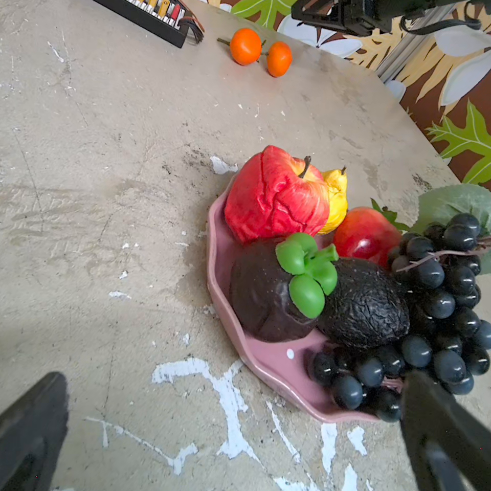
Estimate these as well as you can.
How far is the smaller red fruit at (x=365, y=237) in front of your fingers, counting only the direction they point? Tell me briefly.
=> Approximately 181 millimeters.
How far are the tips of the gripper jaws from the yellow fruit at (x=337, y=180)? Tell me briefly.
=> 213 millimeters in a straight line.
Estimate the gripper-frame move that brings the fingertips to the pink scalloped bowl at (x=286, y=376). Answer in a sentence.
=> You'd move 34 millimeters to the right, 108 millimeters down and 88 millimeters forward.
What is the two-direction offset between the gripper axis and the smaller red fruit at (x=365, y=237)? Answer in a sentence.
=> Aligning the claw with the smaller red fruit at (x=365, y=237) in the end effector's frame takes 109 millimeters to the right and 68 millimeters down.
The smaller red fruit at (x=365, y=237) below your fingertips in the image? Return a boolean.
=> False.
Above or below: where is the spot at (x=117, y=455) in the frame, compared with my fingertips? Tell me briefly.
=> In the frame, the spot at (x=117, y=455) is below the fingertips.
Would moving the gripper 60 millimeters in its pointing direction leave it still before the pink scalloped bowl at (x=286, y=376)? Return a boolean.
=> True
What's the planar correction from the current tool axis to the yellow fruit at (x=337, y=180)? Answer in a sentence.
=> The in-plane displacement from the gripper axis to the yellow fruit at (x=337, y=180) amounts to 84 millimeters to the right and 26 millimeters down.
